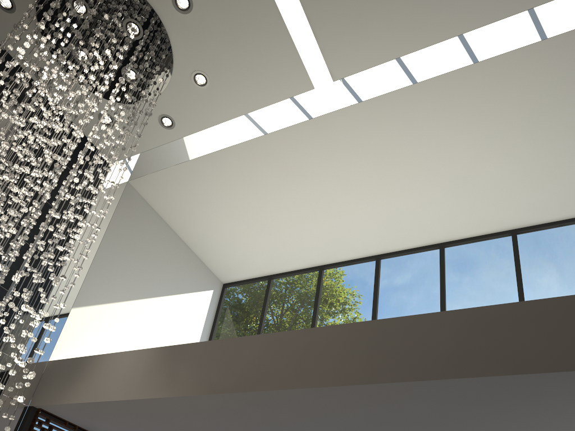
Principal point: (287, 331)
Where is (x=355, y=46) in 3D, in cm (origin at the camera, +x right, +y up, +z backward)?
(62, 260, -440)

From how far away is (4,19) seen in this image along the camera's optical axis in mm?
4669

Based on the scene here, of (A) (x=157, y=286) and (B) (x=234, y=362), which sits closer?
(B) (x=234, y=362)

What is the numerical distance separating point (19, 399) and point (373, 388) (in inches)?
90.3

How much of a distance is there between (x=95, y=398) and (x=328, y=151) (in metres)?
3.58

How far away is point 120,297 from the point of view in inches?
234

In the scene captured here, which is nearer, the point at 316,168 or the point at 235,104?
the point at 235,104

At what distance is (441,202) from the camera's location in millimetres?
5822

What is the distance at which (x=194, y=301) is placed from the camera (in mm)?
7243

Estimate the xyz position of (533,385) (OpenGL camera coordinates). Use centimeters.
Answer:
(145, -32, -286)

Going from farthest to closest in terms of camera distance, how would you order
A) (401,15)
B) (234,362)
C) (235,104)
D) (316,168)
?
(316,168) > (235,104) > (401,15) > (234,362)

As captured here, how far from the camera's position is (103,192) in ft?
14.6

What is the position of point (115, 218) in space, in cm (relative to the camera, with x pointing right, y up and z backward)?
(-214, 141, -603)

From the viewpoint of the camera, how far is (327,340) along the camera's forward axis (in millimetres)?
3507

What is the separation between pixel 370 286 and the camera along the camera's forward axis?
6604 mm

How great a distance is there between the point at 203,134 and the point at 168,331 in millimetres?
2620

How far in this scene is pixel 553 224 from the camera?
5.81 m

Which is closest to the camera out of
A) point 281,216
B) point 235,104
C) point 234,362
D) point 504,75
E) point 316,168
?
point 234,362

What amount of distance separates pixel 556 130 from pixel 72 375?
5.33 meters

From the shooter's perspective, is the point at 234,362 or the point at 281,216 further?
the point at 281,216

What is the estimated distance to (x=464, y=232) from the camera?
6.19 meters

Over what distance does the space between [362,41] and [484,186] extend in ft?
7.13

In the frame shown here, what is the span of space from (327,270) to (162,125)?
9.72 ft
